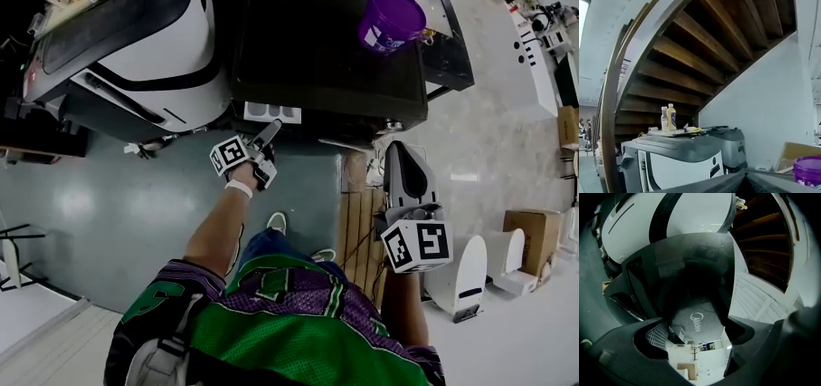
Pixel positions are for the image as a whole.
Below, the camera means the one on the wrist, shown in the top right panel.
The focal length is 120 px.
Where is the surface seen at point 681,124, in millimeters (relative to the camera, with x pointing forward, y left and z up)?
(2324, 354, -511)

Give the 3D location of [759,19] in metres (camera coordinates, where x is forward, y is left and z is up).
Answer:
(1.261, -0.633, 0.959)

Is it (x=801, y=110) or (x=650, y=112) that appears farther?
(x=650, y=112)

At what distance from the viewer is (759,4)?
43.24 inches

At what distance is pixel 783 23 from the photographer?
1.410 m

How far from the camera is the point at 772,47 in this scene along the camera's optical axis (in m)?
1.548

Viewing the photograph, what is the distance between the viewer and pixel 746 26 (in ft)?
4.212

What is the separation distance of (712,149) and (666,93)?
1162 millimetres

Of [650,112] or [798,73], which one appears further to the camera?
[650,112]

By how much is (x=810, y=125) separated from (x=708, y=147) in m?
1.712

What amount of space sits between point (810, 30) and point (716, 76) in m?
1.495

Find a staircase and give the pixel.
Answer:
(708, 25)

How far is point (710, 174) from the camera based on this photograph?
677 millimetres

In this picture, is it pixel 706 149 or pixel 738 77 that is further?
pixel 738 77

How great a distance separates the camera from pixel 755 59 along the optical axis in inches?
66.61

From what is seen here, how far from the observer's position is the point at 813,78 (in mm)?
2823

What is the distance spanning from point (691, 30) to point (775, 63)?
1239 mm

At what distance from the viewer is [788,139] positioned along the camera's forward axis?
1.231 m
